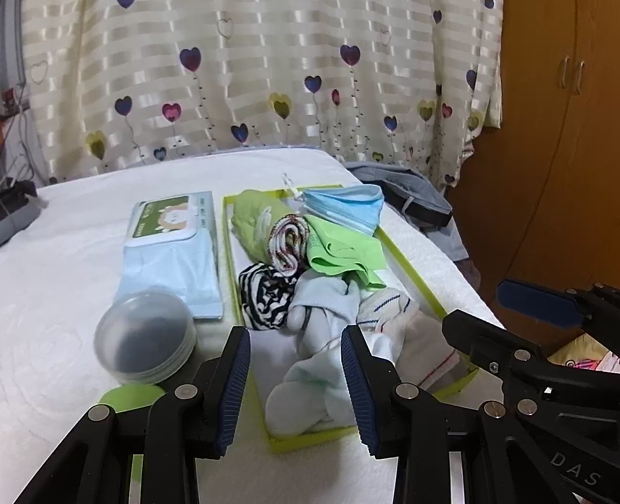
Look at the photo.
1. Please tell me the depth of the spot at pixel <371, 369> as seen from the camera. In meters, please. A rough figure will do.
0.09 meters
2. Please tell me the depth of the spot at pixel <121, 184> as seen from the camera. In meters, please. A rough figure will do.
0.44 meters
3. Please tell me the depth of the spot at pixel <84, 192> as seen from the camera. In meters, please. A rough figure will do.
0.42 meters
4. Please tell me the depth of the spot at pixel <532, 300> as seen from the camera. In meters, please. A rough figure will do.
0.13 meters
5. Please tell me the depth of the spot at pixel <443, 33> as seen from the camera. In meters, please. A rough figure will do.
0.66 meters
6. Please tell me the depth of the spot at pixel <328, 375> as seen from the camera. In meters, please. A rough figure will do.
0.16 meters
